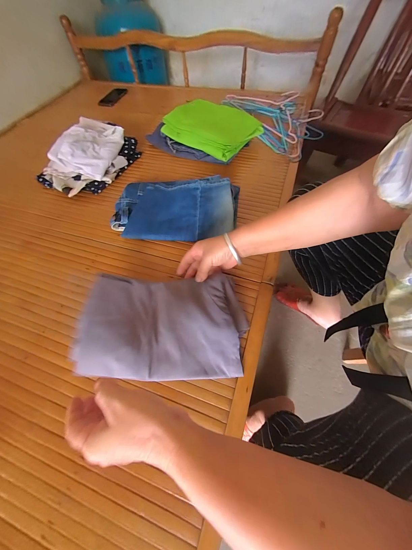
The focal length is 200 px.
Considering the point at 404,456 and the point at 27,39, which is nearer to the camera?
the point at 404,456

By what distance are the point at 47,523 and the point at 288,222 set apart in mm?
535

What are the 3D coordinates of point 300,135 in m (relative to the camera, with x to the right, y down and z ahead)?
(0.320, -0.470, 0.677)

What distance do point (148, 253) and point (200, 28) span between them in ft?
5.813

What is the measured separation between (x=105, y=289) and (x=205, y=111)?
2.054 ft

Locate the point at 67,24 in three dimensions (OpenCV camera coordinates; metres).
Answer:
(-0.627, -1.138, 0.912)

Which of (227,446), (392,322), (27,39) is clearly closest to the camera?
(227,446)

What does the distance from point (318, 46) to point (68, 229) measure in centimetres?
113.5

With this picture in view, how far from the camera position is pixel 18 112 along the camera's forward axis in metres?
0.922

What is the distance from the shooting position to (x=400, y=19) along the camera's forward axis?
715 mm

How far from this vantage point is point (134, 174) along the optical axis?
2.074 feet

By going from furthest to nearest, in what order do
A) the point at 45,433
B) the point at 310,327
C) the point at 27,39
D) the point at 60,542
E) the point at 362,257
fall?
the point at 27,39
the point at 310,327
the point at 362,257
the point at 45,433
the point at 60,542

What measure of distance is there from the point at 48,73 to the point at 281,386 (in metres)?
1.599

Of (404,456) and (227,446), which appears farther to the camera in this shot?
(404,456)

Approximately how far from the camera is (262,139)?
680mm

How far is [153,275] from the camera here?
44.4 centimetres

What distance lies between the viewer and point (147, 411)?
0.577ft

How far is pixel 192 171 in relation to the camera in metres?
0.628

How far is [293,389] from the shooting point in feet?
1.943

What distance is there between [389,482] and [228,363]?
204mm

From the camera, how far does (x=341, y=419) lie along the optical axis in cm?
27.9

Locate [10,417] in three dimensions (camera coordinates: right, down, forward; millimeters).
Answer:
(-318, 231, 327)
